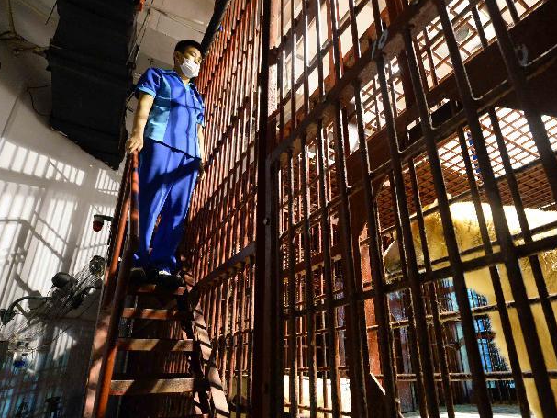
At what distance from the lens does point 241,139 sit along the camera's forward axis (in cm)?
375

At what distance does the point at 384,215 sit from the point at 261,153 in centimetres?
155

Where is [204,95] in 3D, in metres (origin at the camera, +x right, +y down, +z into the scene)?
(-1.20, -1.90, 6.01)

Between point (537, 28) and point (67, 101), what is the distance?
700 centimetres

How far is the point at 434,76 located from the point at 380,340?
1.78m

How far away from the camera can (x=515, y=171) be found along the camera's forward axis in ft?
3.03

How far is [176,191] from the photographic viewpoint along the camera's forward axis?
11.9 ft

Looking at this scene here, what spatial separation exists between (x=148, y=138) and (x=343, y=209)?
8.85ft

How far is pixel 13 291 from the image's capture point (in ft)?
20.9

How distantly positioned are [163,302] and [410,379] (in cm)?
227

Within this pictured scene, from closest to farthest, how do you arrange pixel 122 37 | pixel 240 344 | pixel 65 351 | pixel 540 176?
pixel 240 344
pixel 540 176
pixel 122 37
pixel 65 351

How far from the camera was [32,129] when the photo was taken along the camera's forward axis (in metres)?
7.15

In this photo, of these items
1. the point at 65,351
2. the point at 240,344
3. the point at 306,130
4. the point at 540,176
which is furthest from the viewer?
the point at 65,351

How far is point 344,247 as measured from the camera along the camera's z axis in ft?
4.90

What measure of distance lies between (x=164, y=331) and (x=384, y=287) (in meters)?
2.79

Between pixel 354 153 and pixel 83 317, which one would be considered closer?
pixel 354 153

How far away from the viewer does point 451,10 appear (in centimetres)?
289

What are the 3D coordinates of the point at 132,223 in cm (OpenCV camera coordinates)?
(-89, 10, 226)

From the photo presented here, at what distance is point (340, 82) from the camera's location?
5.70 ft

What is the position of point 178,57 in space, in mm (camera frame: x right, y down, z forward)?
(-1116, -1738, 4187)

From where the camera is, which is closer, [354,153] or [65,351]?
[354,153]

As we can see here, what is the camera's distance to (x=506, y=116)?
10.2 ft
